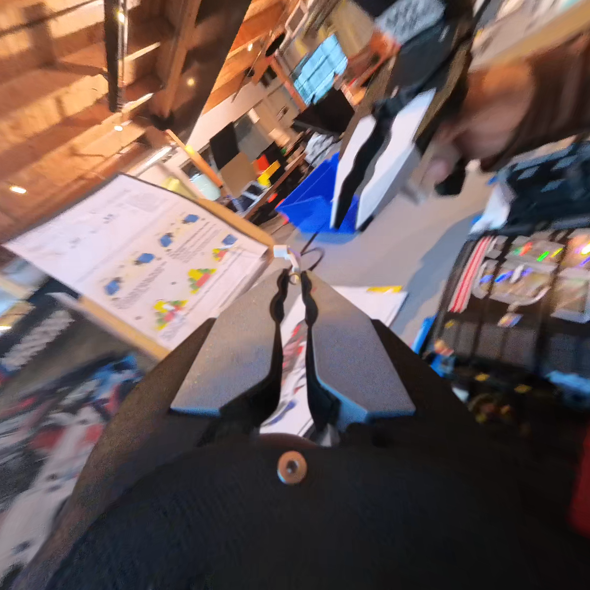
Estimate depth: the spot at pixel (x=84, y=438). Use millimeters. 300 mm.
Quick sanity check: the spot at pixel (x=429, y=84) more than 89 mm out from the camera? Yes.
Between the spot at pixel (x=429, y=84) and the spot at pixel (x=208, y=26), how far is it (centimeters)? 583 cm.
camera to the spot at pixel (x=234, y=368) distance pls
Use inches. 3 in.
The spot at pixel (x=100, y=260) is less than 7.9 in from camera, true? No.
